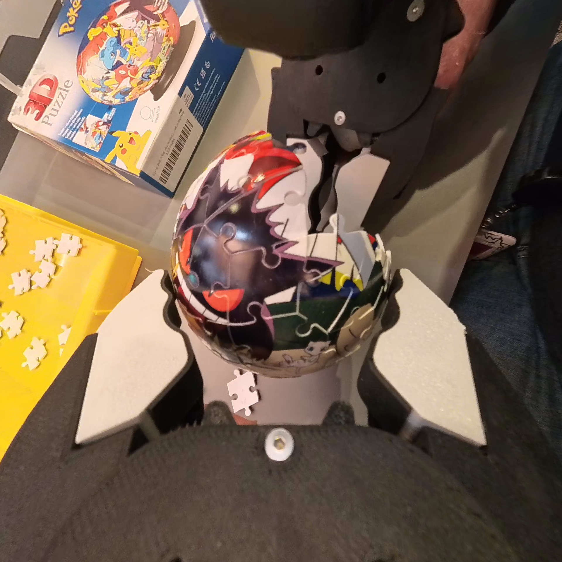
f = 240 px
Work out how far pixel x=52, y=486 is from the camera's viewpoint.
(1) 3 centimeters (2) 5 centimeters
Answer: (2)
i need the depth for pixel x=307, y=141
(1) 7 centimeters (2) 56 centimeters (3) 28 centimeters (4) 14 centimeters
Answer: (4)
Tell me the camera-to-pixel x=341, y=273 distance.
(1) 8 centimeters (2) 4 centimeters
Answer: (1)
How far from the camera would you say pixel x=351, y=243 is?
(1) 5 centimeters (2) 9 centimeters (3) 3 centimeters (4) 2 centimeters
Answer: (2)
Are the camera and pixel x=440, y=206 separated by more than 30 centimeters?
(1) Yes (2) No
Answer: (2)
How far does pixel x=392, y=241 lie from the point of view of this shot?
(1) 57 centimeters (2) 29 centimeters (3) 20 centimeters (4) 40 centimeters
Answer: (3)
